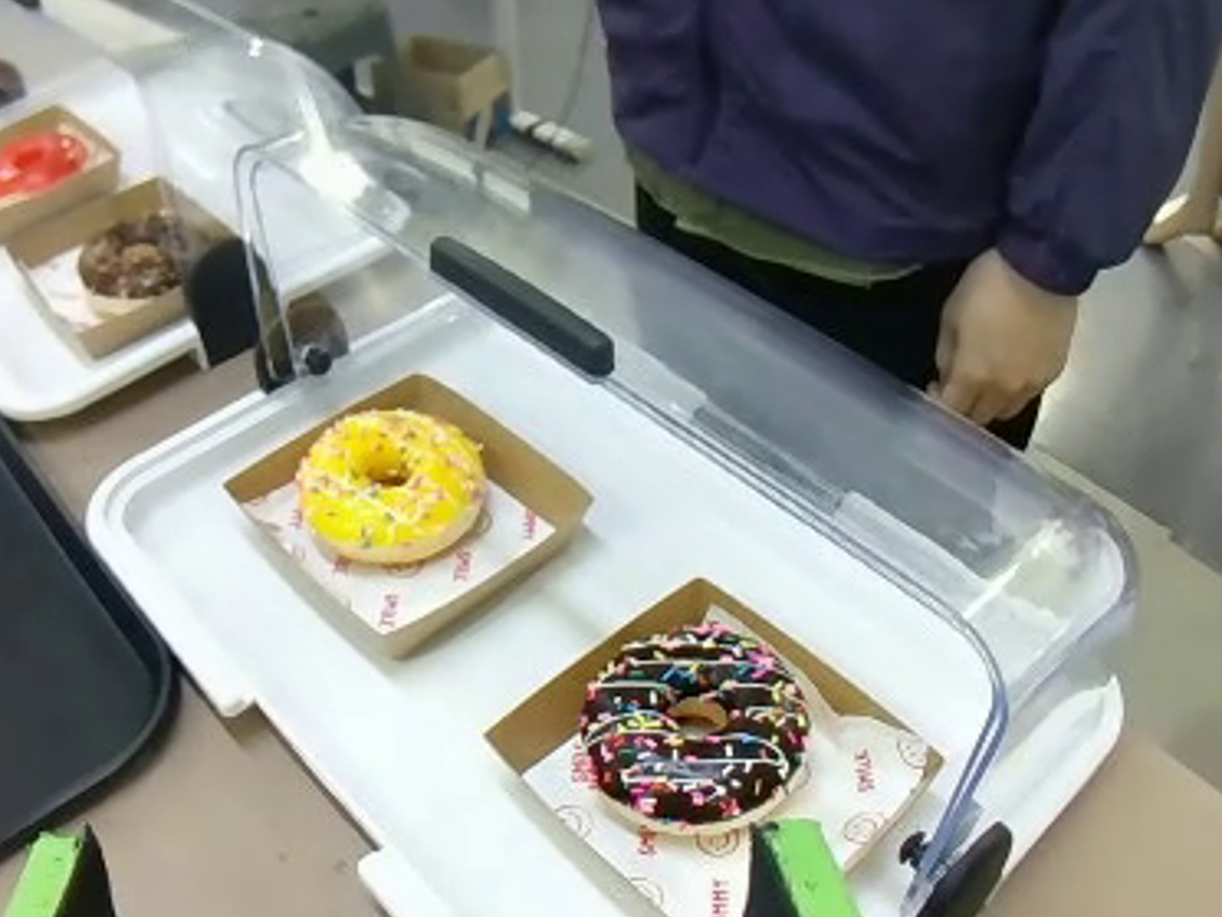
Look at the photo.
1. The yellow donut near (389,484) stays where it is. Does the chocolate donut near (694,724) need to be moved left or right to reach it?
left
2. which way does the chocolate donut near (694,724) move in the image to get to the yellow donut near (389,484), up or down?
up
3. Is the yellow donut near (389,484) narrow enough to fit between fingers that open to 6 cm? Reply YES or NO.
NO
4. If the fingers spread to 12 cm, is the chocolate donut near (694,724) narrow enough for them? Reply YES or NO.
YES
